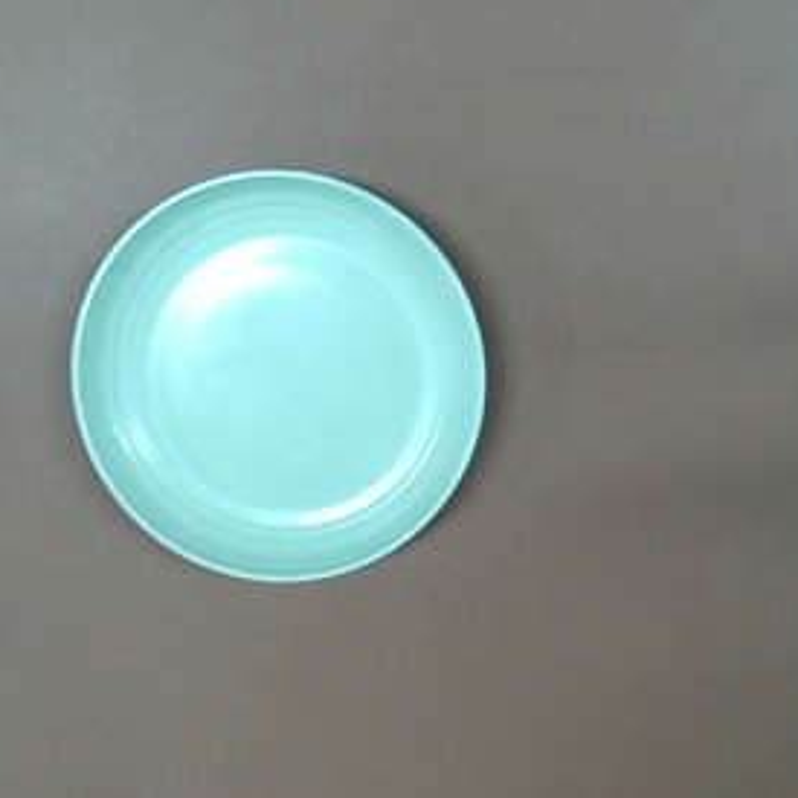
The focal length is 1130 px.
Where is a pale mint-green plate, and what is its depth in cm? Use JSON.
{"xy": [277, 343], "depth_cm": 55.5}
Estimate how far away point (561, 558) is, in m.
0.580
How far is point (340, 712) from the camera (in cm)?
60.1
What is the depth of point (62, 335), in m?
0.561
